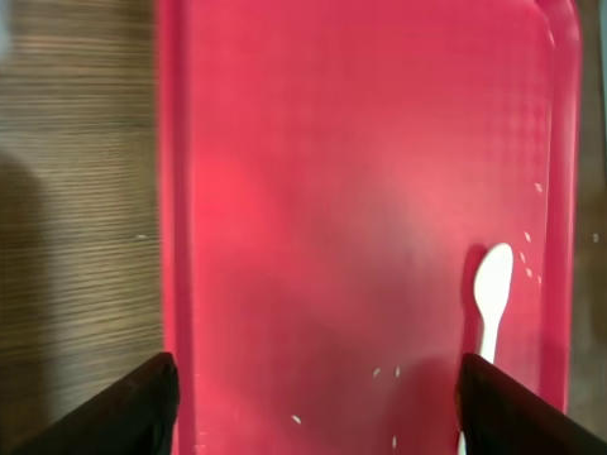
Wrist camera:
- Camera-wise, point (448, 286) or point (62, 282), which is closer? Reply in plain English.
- Of point (448, 286) and point (62, 282), the one in front from the camera's view is point (62, 282).
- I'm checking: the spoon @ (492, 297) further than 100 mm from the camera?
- yes
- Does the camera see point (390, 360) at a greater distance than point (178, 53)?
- yes
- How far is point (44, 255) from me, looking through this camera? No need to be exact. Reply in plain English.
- The depth of point (44, 255) is 190 mm.
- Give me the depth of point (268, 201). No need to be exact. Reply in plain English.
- In this image, the depth of point (268, 201) is roughly 227 mm.
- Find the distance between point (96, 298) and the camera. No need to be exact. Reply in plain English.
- Point (96, 298) sits 199 mm from the camera.
